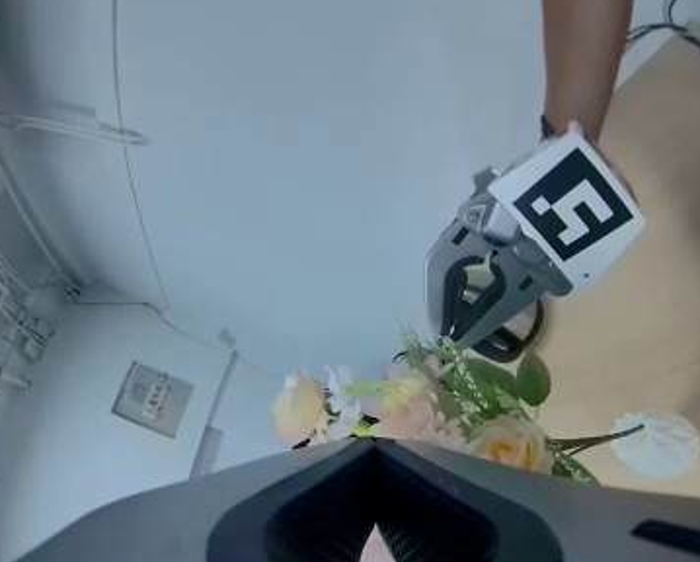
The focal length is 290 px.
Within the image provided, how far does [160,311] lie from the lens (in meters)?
2.31

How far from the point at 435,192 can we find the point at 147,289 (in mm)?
2202

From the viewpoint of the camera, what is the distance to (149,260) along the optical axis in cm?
169.9

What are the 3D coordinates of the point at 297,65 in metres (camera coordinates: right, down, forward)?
(-0.149, -0.591, 0.709)

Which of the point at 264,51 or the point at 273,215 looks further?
the point at 273,215

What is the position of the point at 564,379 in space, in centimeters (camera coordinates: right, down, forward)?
(36.6, 16.7, 41.7)

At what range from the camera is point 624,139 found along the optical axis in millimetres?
434

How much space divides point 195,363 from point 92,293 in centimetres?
114.6

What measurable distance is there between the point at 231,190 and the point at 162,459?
208.1 centimetres

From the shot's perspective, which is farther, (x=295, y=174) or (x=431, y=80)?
(x=295, y=174)

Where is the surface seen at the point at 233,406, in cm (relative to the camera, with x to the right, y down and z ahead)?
(-97.1, 102.7, 223.0)

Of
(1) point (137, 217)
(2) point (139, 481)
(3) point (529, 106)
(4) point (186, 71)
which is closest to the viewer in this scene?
(3) point (529, 106)

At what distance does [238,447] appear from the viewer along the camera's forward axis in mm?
2126

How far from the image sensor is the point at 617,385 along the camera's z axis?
1.061 ft

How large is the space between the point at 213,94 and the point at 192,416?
223.3 centimetres

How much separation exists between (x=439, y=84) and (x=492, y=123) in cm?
17.9

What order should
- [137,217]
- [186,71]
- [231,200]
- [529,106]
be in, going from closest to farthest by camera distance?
[529,106], [186,71], [231,200], [137,217]

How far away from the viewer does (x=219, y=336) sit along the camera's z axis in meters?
2.42

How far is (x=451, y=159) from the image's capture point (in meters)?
0.83

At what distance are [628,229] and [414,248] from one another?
3.529 feet

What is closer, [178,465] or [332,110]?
[332,110]

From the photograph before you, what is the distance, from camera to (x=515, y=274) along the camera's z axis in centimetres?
19.7

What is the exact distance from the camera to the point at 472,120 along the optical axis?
2.365 feet
